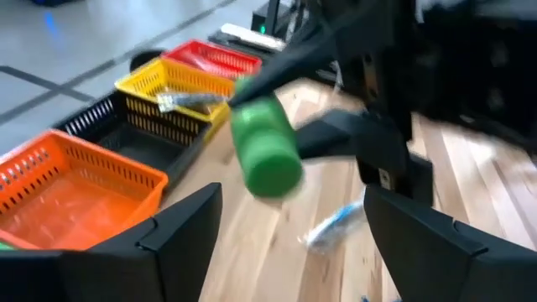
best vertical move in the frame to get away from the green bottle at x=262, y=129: down
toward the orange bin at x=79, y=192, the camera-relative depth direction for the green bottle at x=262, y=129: farther
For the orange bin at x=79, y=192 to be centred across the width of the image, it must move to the right.
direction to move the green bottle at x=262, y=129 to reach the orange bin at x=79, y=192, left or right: left
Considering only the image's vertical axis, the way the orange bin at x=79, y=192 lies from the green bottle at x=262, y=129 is down.
